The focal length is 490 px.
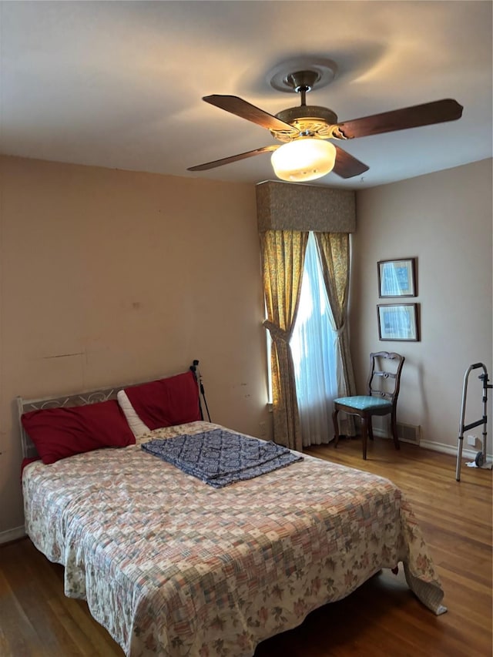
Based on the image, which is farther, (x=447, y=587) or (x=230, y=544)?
(x=447, y=587)

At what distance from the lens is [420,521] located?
3.26 m

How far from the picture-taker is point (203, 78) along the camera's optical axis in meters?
2.25

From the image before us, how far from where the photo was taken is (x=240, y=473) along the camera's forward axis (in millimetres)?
2738

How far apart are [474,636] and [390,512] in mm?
609

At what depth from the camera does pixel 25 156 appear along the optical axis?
330 centimetres

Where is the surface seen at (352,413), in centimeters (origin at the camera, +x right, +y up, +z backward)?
(101, -82, -464)

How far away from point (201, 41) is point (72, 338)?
230 centimetres

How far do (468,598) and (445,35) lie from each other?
2.62m

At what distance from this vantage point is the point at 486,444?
165 inches

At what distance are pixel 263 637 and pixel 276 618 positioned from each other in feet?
0.28

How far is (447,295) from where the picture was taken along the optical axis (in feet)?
14.5

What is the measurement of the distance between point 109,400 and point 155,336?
666 mm

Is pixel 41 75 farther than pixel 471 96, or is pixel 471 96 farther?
pixel 471 96

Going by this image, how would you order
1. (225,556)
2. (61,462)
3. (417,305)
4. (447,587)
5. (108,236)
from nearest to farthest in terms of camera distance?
(225,556) < (447,587) < (61,462) < (108,236) < (417,305)

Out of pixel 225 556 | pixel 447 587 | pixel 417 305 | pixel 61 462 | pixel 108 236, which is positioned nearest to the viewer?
pixel 225 556

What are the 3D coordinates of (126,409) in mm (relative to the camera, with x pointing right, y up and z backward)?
(-894, -603, -3619)

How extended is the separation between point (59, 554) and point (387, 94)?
2989mm

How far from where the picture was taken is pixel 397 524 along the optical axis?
8.16 feet

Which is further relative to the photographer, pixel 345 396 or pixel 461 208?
pixel 345 396

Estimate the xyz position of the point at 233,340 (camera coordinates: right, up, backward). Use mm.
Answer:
(-116, -113, -4441)

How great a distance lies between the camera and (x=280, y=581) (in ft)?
6.67

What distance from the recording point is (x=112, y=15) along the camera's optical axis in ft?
5.60
